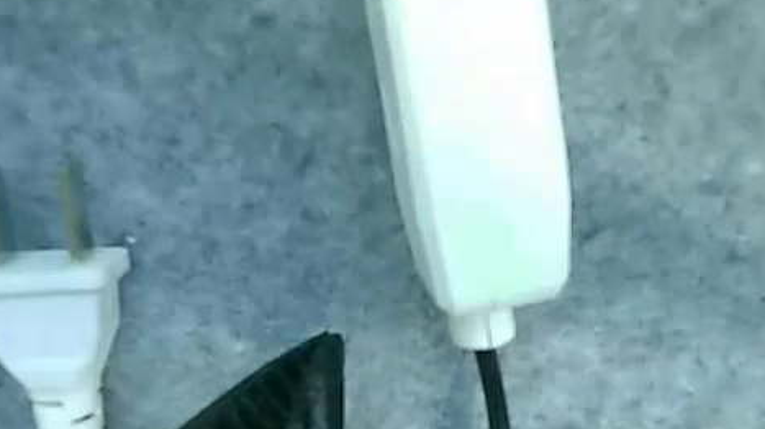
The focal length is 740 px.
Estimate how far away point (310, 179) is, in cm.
12.9
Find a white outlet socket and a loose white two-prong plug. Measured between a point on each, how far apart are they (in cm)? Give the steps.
White outlet socket: at (470, 110), depth ≈ 10.3 cm
Loose white two-prong plug: at (43, 307), depth ≈ 12.1 cm
Offset in the image plane ≈ 7.4 cm
Depth offset = 12.1 - 10.3 = 1.8 cm
Total distance = √(offset in the image plane² + depth offset²) = √(7.4² + 1.8²) = 7.6 cm
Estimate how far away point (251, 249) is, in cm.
13.0
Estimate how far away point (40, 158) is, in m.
0.129
